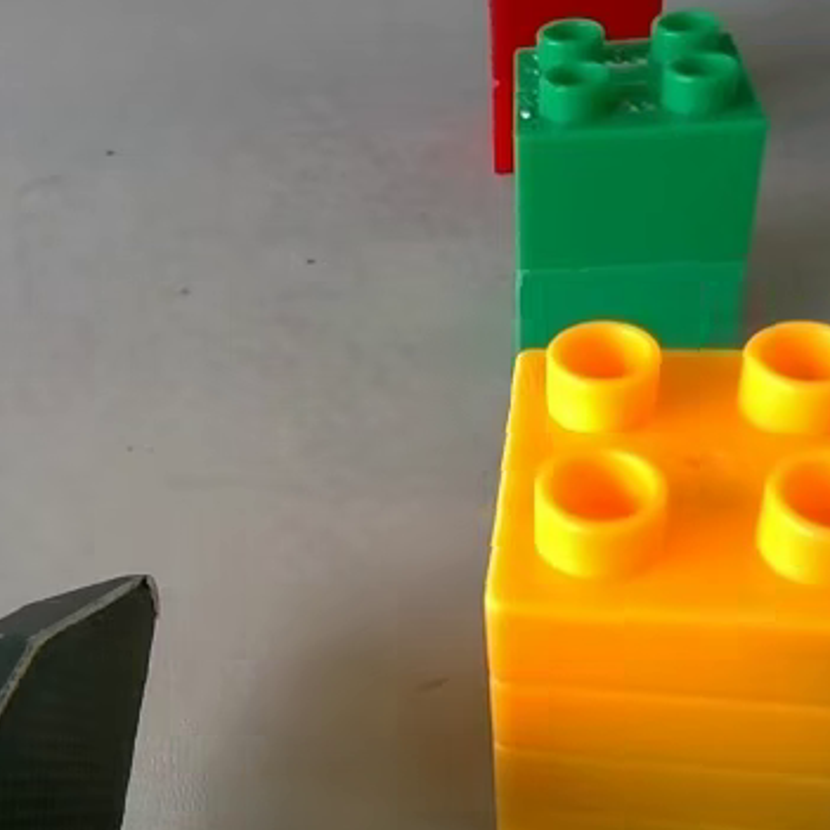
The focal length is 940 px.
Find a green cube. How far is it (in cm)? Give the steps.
Position in the image: (642, 133)
Edge pixels: (516, 144), (765, 135)
Span in pixels = √((765 − 516)² + (144 − 135)²) = 249 px
Actual span ≈ 3.0 cm
Depth = focal length × actual span ÷ span in pixels = 940 × 3.0 ÷ 249 = 11.3 cm
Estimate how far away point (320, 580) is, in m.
0.11
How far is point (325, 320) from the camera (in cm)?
15.2
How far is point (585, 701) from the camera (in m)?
0.07
